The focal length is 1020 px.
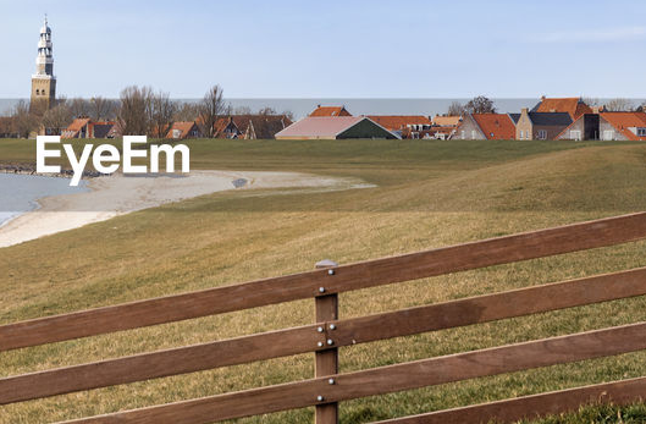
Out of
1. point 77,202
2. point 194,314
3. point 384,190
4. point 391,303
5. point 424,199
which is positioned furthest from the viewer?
point 77,202

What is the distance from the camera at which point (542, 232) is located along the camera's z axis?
7513mm

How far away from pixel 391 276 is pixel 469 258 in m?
0.60

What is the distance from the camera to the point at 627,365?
1041 centimetres

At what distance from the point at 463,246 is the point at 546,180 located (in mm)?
26857

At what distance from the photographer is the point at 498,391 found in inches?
376

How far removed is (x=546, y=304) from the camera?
766 cm

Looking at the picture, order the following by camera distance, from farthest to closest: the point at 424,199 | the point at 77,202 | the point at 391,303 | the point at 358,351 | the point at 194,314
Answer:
the point at 77,202 → the point at 424,199 → the point at 391,303 → the point at 358,351 → the point at 194,314

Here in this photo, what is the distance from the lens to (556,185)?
3249cm

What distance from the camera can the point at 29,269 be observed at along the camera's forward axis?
109 feet

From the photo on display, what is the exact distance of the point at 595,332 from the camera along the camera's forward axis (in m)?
7.75

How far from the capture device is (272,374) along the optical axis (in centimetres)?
1204

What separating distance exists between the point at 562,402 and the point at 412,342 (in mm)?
5001

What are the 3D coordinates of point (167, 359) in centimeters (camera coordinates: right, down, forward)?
(-111, 105, 725)

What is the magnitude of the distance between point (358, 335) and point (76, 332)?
199 cm

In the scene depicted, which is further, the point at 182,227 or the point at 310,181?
the point at 310,181

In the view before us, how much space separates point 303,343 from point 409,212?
2384 centimetres

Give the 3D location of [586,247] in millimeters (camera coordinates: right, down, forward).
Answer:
(1891, 250, 7591)

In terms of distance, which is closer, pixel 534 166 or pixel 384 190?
pixel 534 166

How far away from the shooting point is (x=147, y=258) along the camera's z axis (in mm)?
32356

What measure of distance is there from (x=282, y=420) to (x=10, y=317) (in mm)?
15479

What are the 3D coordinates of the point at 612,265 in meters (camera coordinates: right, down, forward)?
(4.68, 0.86, 17.15)

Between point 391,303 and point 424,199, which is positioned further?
point 424,199
